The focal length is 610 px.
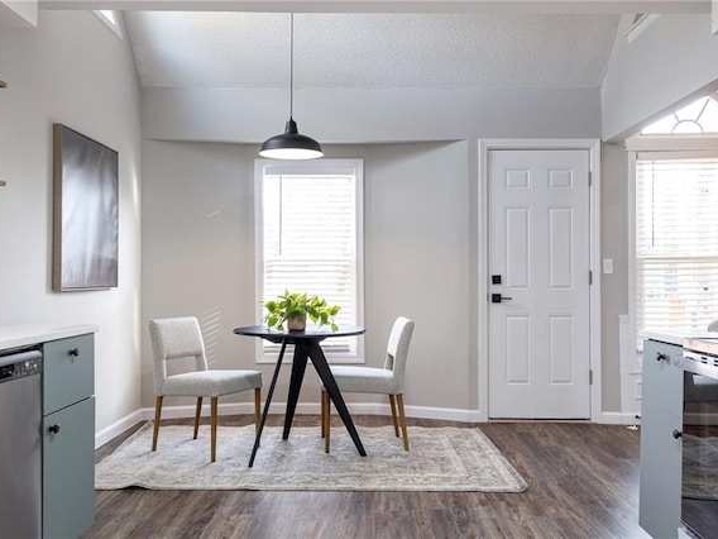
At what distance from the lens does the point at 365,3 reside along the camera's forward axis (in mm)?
2662

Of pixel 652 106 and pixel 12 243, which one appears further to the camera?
pixel 652 106

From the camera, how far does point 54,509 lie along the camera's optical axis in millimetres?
2259

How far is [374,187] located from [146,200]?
6.03ft

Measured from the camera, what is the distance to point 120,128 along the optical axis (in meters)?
4.40

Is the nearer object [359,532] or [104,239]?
[359,532]

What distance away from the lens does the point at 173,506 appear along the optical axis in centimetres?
297

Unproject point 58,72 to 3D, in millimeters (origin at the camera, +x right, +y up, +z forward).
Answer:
(-1723, 1128, 3499)

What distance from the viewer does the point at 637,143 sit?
475 cm

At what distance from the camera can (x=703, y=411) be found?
6.91 ft

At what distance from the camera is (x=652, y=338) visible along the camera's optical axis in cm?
254

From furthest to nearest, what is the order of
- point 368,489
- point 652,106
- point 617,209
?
point 617,209 > point 652,106 > point 368,489

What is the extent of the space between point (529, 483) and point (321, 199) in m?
2.72

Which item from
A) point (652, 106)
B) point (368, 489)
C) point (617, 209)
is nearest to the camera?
point (368, 489)

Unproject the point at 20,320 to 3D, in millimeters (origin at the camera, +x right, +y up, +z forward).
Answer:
(-1711, -259, 3083)

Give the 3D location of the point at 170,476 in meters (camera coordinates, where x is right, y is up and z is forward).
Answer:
(-1.04, -1.14, 3.37)

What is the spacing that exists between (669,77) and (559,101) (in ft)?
3.65

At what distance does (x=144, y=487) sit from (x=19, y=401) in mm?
1363

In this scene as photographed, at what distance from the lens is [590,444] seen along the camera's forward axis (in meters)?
4.11

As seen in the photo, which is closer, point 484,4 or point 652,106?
point 484,4

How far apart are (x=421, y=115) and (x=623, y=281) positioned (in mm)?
2035

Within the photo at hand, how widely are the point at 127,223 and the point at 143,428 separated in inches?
59.4

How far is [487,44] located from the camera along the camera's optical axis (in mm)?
4514
